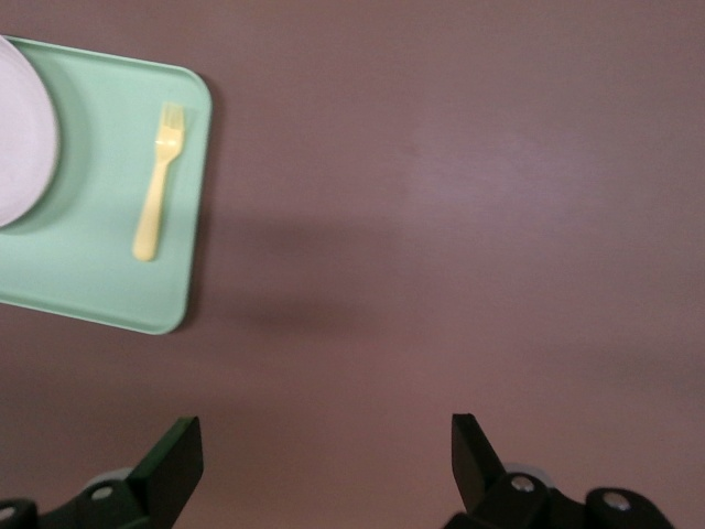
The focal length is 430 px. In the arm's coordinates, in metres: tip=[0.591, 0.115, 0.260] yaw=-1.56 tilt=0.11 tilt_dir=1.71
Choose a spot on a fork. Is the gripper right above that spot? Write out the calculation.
Fork: pixel (170, 135)
Spot straight below the gripper: (369, 292)
Offset right in the image ≈ -0.189 m
Offset up in the image ≈ 0.156 m
Image right, in the arm's axes = (cos(yaw), sin(yaw)) = (cos(-1.56), sin(-1.56)) = (0.011, -1.000)
Image up, in the arm's axes = (-sin(yaw), cos(yaw)) = (1.000, 0.011)
Move = offset right * image right + offset up * image up = -0.189 * (0.011, -1.000) + 0.156 * (1.000, 0.011) = (0.154, 0.191) m
Goal = tip + move = (0.591, 0.115) + (0.154, 0.191) = (0.745, 0.306) m
Distance to move = sqrt(0.154^2 + 0.191^2) = 0.245 m
Lined up (within 0.02 m)? 0.245 >= 0.02, so no
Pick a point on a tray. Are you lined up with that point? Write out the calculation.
Tray: pixel (67, 261)
Spot straight below the gripper: (369, 292)
Offset right in the image ≈ -0.317 m
Offset up in the image ≈ 0.033 m
Image right, in the arm's axes = (cos(yaw), sin(yaw)) = (cos(-1.56), sin(-1.56)) = (0.011, -1.000)
Image up, in the arm's axes = (-sin(yaw), cos(yaw)) = (1.000, 0.011)
Move = offset right * image right + offset up * image up = -0.317 * (0.011, -1.000) + 0.033 * (1.000, 0.011) = (0.030, 0.317) m
Goal = tip + move = (0.591, 0.115) + (0.030, 0.317) = (0.621, 0.432) m
Distance to move = sqrt(0.030^2 + 0.317^2) = 0.318 m
Lined up (within 0.02 m)? 0.318 >= 0.02, so no
